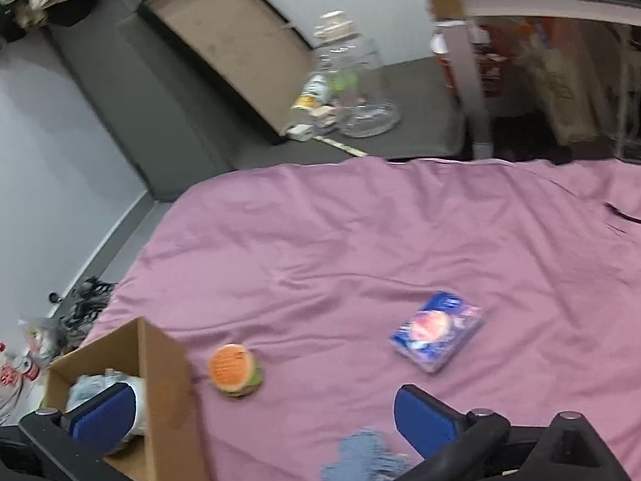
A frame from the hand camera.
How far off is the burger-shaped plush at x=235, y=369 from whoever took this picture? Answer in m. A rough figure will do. Estimated at 0.40 metres.
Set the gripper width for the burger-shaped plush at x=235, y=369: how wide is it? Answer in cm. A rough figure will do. Approximately 5 centimetres.
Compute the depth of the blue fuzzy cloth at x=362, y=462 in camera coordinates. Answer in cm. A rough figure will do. Maybe 28 centimetres.
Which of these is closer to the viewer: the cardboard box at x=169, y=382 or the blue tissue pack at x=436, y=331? Going with the blue tissue pack.
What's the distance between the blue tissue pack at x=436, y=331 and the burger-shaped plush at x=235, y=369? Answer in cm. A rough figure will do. Straight line: 19 centimetres.
